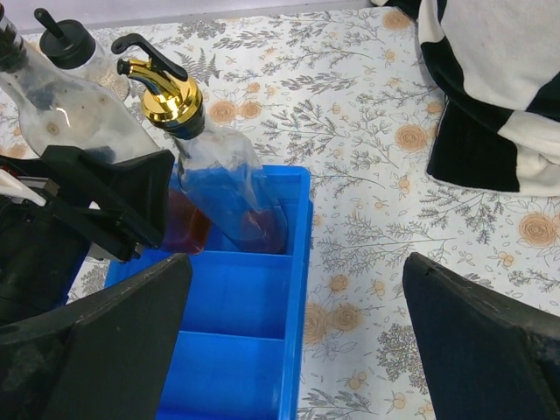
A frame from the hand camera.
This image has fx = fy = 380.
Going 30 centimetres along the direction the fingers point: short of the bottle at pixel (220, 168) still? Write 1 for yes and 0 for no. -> 0
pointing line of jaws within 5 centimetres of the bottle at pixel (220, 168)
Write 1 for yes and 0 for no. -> 0
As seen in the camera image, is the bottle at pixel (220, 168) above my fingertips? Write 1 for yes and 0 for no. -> 1
